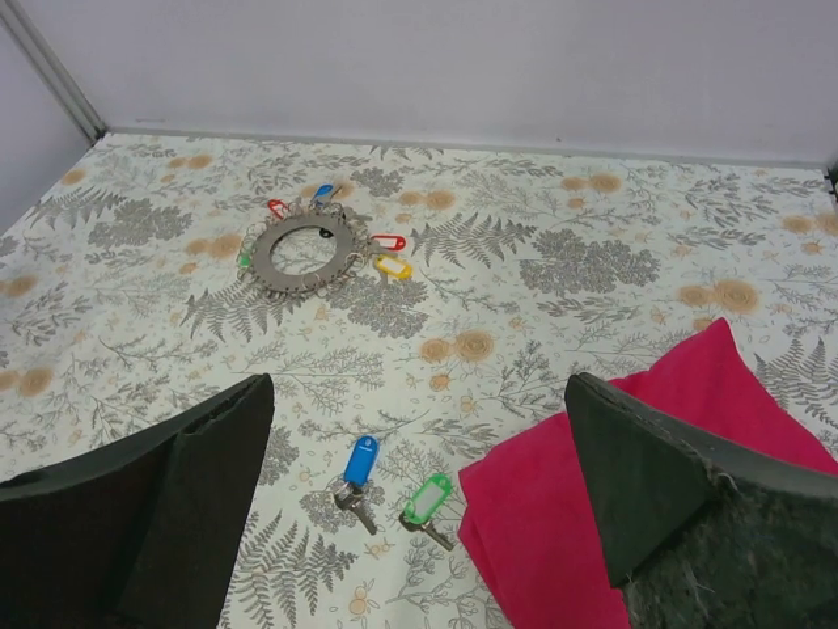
Question: The red cloth at pixel [528, 530] doesn't move. Which way, right or left, does the blue key at pixel [364, 451] need to travel in the image to reach it?
A. right B. left
Answer: A

Question: Would the gripper's fingertips stop short of the blue key at pixel [364, 451] on a forward move of 2in?
A. Yes B. No
Answer: A

